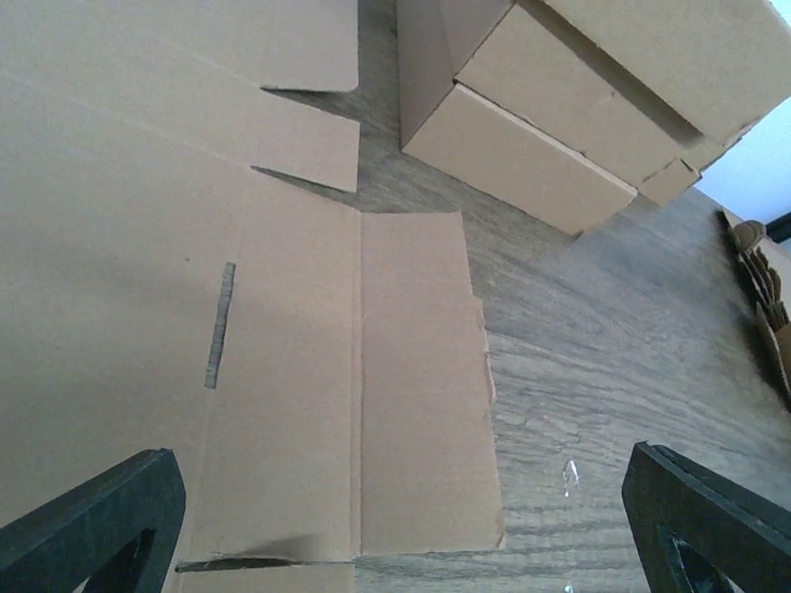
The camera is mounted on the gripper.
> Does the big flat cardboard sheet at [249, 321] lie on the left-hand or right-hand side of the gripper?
left
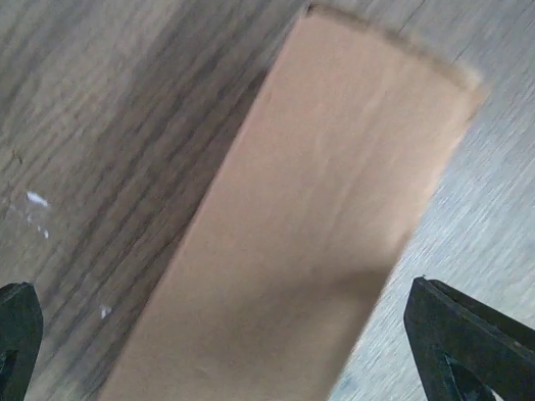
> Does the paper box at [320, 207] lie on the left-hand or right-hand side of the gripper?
right
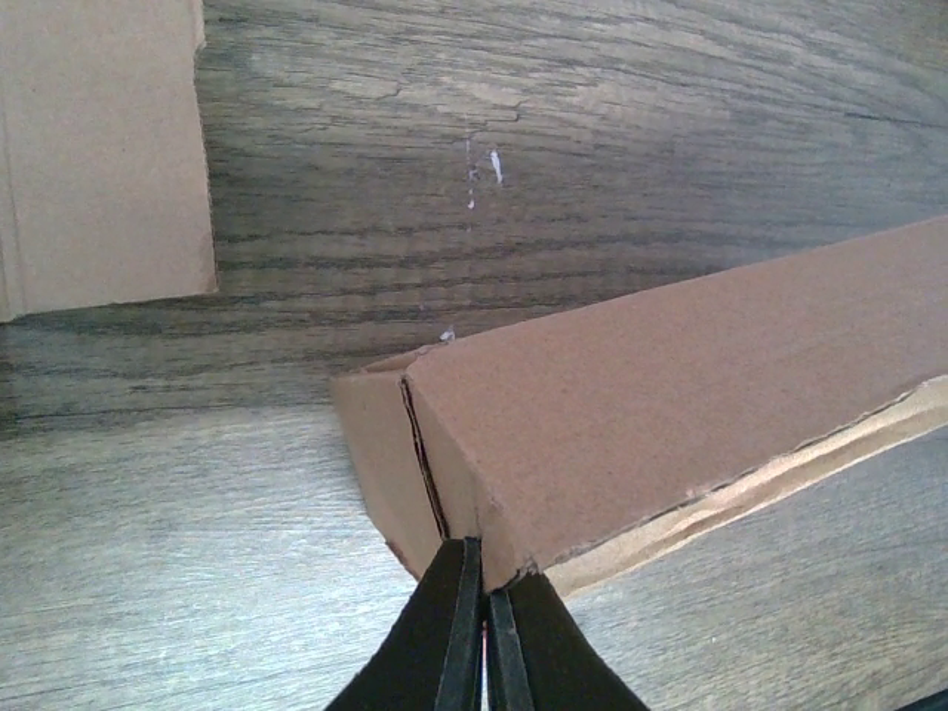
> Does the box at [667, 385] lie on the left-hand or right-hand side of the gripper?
right
